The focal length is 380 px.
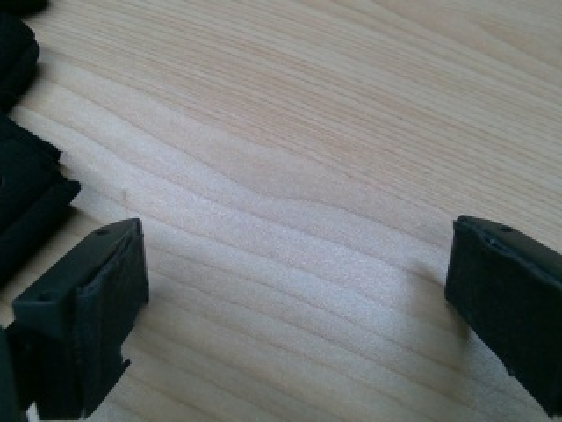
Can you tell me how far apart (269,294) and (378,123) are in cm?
7.2

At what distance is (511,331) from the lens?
72 millimetres

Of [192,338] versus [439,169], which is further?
[439,169]

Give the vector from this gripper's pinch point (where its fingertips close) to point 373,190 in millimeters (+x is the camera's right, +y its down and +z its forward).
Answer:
(25, -13, 9)

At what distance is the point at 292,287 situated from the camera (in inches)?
4.13

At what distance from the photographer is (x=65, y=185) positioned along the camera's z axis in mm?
109

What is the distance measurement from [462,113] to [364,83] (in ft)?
0.120

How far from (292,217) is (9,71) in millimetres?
111

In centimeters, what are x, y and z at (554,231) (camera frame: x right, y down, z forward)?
(8.2, 0.6, 11.8)

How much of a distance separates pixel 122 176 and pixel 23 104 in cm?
5.1

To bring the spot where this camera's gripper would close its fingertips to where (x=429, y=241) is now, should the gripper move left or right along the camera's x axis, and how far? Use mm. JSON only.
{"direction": "right", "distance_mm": 40}

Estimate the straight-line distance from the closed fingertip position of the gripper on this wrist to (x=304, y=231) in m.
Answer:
0.004

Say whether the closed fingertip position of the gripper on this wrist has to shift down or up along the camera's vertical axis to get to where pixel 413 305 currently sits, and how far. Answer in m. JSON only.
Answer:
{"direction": "down", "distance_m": 0.019}

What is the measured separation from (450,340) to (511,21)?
0.142 metres

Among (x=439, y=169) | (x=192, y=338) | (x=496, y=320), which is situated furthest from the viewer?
(x=439, y=169)

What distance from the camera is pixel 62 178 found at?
0.111 meters

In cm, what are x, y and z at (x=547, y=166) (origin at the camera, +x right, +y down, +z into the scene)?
(8.8, -1.5, 13.0)

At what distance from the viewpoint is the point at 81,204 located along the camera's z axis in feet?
0.375

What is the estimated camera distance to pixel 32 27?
0.498 ft

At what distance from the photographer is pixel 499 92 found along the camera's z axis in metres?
0.146

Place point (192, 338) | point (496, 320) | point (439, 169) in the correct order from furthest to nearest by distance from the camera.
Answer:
point (439, 169) > point (192, 338) > point (496, 320)

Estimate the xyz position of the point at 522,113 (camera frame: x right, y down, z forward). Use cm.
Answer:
(8.7, -3.5, 14.1)

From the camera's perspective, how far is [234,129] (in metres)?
0.131

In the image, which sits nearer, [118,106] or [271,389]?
[271,389]

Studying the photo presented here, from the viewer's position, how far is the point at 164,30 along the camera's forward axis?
15.4 cm

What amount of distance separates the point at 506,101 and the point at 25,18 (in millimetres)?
194

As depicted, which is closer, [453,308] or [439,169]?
[453,308]
